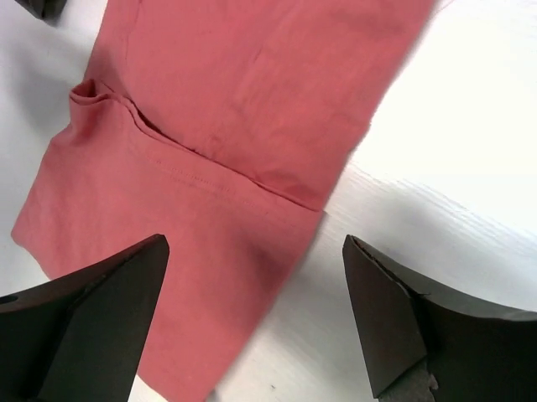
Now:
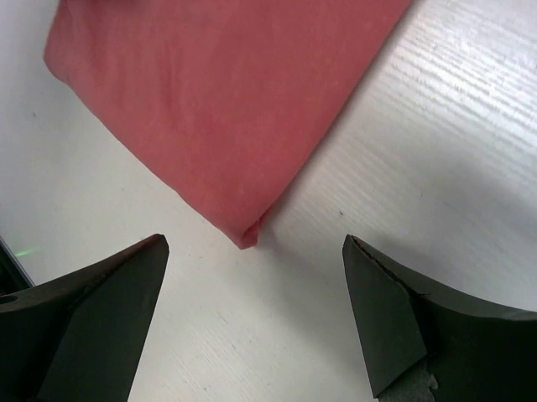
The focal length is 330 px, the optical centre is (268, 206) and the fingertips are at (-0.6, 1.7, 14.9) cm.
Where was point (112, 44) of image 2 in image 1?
[75, 234]
